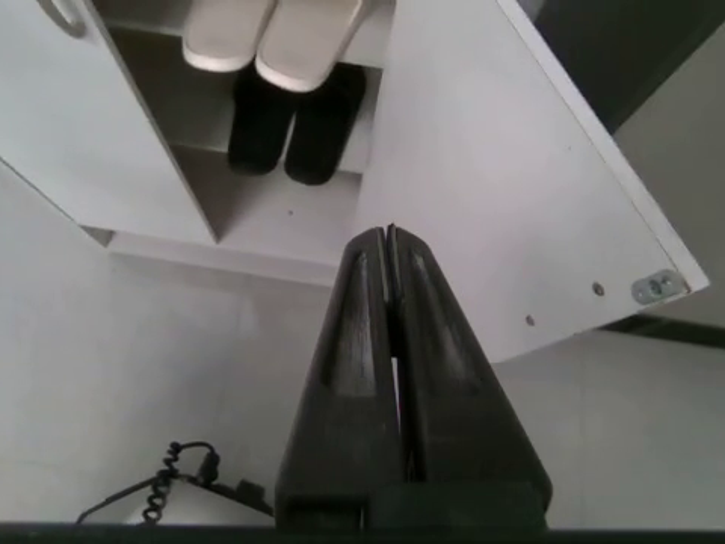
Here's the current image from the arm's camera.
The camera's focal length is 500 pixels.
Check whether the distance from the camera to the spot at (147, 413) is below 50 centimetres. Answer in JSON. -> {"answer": false}
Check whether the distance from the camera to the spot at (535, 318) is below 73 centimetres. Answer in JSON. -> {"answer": true}
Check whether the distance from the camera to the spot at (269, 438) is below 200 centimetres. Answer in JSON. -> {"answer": true}
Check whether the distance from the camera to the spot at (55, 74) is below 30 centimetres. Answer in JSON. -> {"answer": false}
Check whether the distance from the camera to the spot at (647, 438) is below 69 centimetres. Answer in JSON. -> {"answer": false}
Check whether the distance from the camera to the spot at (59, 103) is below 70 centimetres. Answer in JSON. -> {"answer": true}
